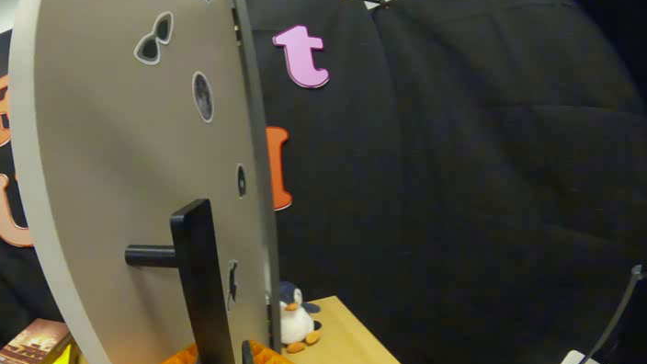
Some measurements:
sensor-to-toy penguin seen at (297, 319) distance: 66.8 cm
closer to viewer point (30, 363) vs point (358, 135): point (30, 363)
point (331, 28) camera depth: 97.4 cm
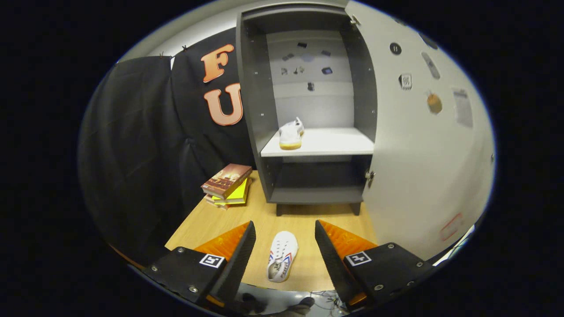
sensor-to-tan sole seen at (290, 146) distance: 40.2 cm
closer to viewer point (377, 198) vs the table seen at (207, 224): point (377, 198)
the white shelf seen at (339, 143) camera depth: 43.0 cm
